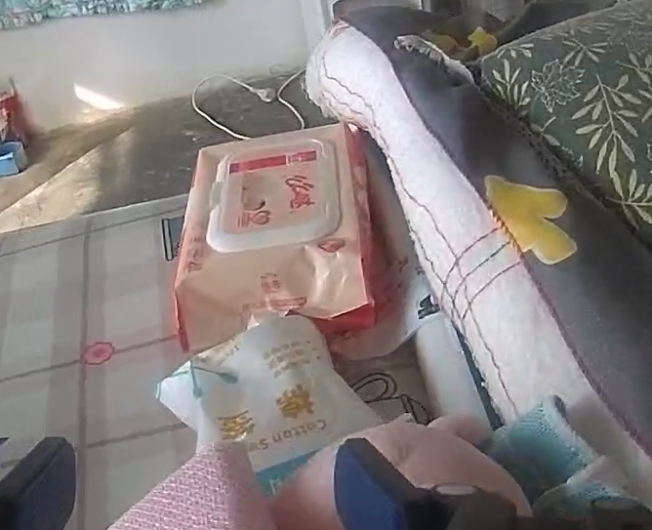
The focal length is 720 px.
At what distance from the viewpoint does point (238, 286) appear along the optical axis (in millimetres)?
424

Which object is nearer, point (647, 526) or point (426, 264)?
point (647, 526)

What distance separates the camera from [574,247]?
1.080 feet

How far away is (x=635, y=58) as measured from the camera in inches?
16.83

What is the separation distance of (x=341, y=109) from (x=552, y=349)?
0.996 feet

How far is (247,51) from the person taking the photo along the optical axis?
192.1 centimetres

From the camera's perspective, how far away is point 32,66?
1.82m

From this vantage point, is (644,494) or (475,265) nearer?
(644,494)

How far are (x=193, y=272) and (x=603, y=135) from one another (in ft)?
0.83

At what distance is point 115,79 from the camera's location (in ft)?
6.24

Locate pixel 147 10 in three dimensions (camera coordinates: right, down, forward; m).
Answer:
(-0.447, -0.669, 1.791)

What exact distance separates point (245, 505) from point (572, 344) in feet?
0.50

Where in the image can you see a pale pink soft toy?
[329, 517]

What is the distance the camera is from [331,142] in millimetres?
520

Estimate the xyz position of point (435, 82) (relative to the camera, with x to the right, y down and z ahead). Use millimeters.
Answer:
(71, -114, 450)

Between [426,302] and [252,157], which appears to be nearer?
[426,302]

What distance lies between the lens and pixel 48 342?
18.95 inches

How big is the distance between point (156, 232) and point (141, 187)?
3.515 ft
